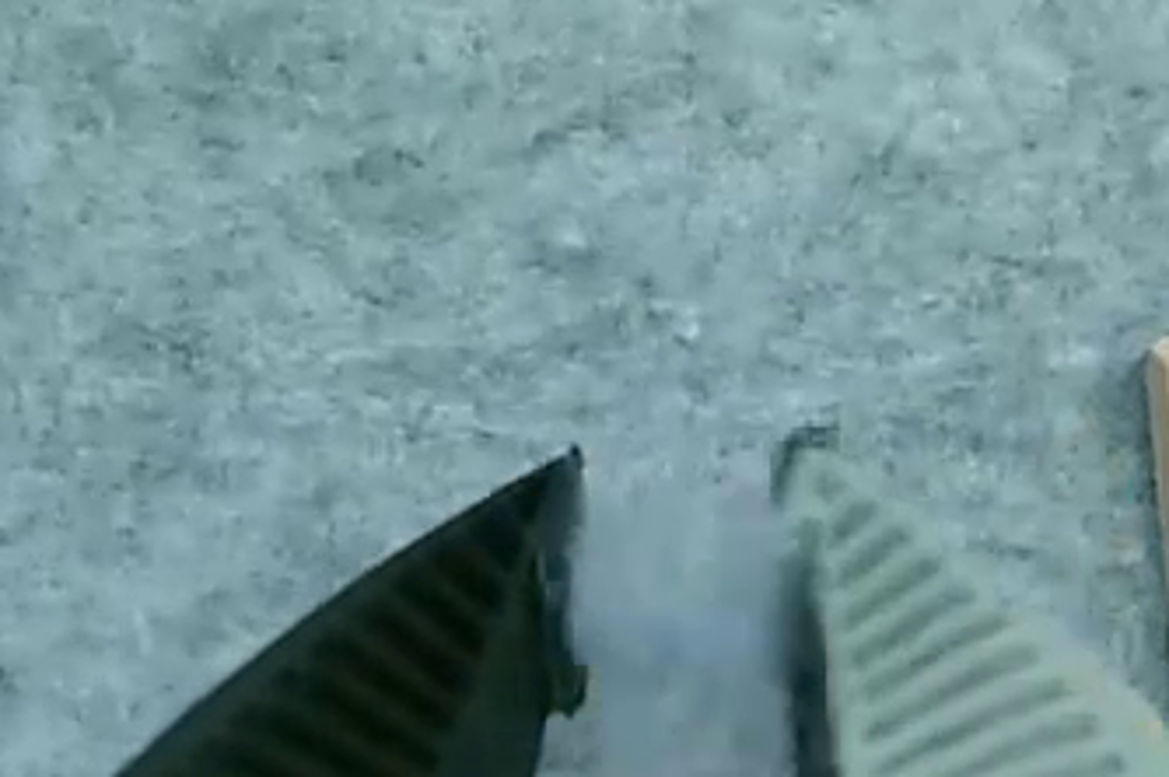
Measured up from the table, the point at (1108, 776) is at 65 millimeters.
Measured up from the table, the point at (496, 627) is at 42 millimeters.
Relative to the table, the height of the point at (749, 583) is 0 millimeters.
